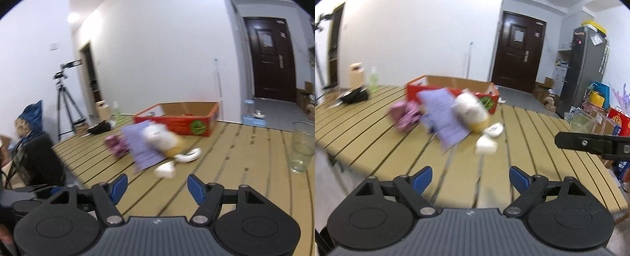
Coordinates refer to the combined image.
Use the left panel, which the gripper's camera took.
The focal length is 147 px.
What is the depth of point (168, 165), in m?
0.349
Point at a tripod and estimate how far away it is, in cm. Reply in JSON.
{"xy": [59, 106], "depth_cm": 107.0}
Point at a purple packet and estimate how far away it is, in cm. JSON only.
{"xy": [142, 146], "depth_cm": 39.8}
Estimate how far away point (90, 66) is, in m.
3.288
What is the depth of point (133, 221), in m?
0.057
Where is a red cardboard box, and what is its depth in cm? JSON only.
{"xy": [177, 124], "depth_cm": 51.1}
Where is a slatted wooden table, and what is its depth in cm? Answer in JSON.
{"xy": [236, 167], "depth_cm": 30.9}
